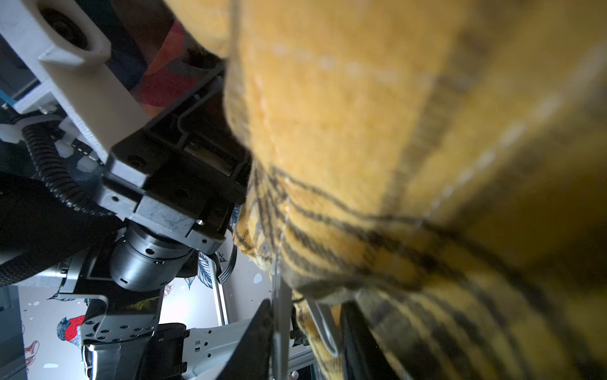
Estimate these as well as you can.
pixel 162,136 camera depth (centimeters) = 11.7
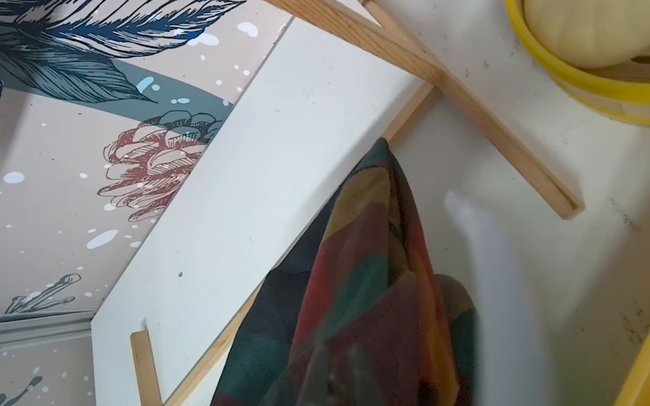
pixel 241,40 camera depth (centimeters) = 50.4
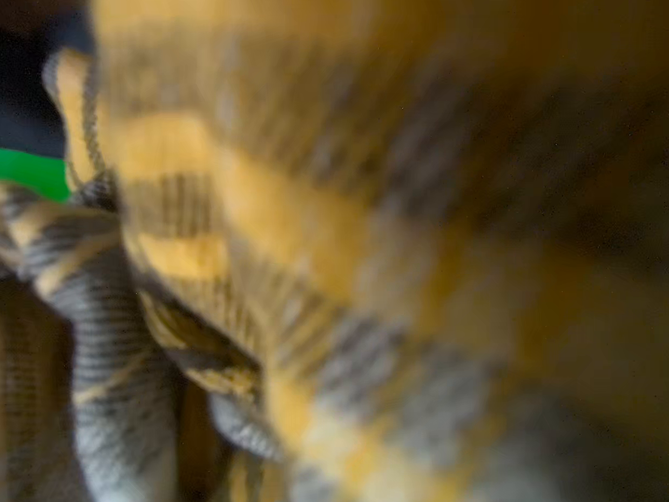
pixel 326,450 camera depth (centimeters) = 4.9
